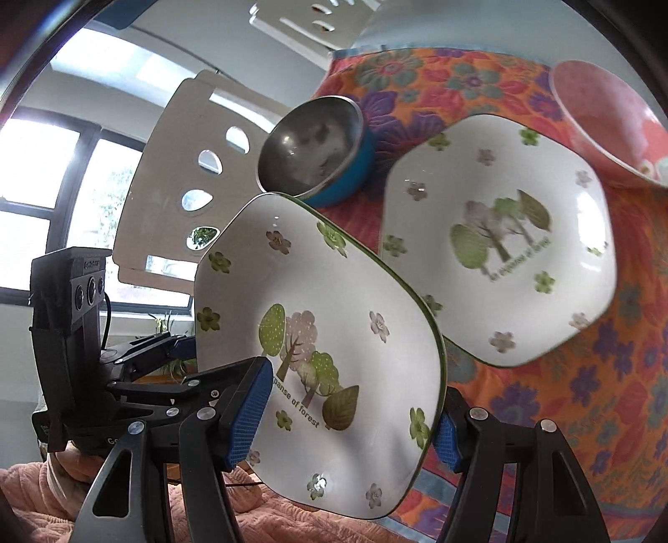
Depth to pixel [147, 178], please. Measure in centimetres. 26.4 centimetres
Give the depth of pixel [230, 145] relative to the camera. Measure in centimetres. 33.6 centimetres
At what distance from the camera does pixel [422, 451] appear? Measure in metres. 0.081 metres
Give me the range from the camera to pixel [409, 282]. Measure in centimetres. 18.0 centimetres
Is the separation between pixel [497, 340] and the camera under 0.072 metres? nope
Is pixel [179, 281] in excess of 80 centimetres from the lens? nope
